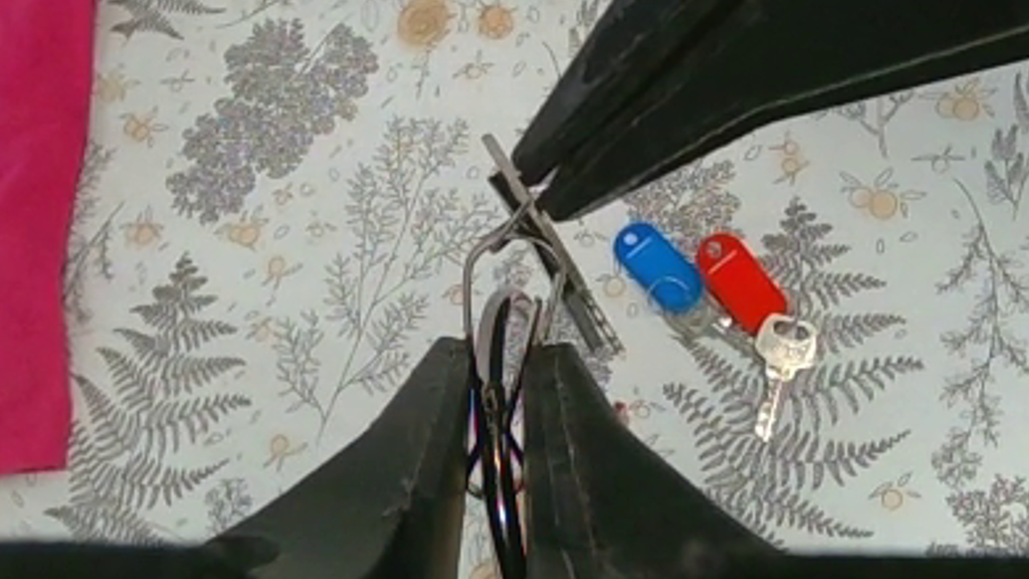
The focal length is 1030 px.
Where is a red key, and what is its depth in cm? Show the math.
Position in the image: (735, 275)
Endpoints: (703, 240), (768, 317)
Apparent span = √((768 - 703)² + (317 - 240)²) = 101 px
True span ≈ 4.2 cm
Depth = focal length × true span / apparent span = 1030 × 4.2 / 101 = 42.8 cm
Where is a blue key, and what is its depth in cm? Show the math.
Position in the image: (653, 261)
Endpoints: (623, 232), (695, 304)
Apparent span = √((695 - 623)² + (304 - 232)²) = 102 px
True span ≈ 4.7 cm
Depth = focal length × true span / apparent span = 1030 × 4.7 / 102 = 47.5 cm
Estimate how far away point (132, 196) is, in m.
0.538
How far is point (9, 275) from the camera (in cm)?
51.1
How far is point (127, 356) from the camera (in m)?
0.506
